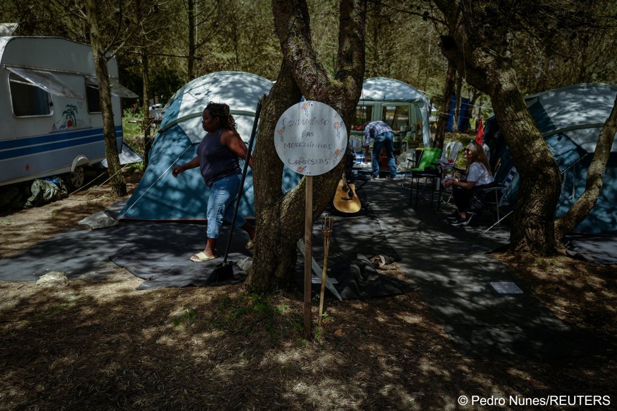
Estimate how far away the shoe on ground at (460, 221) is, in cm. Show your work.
Edge pixels: (450, 224), (471, 219)
Actual size ≈ 33.9 cm
Size in the image = √((471 − 450)² + (224 − 219)²) = 22 px
Focal length ≈ 460 px
Distance = focal length × actual size / size in the image = 460 × 33.9 / 22 = 708.8 cm
